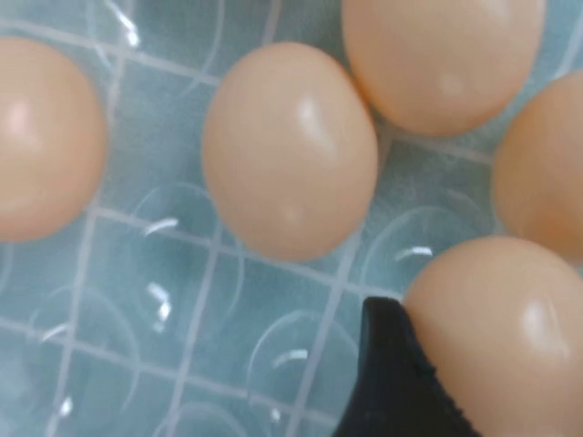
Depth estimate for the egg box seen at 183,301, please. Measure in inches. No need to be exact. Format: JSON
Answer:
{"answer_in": 7}
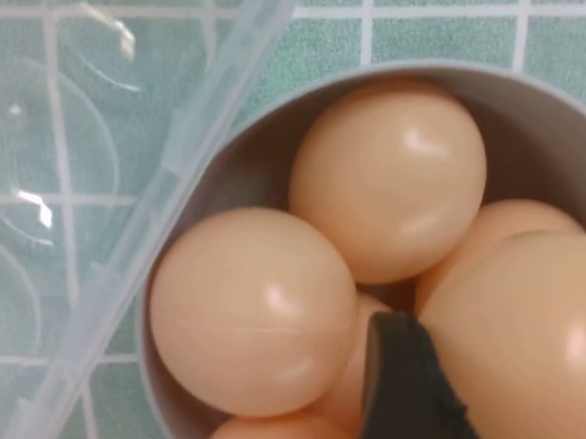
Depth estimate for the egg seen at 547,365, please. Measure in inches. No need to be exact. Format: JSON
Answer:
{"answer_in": 4}
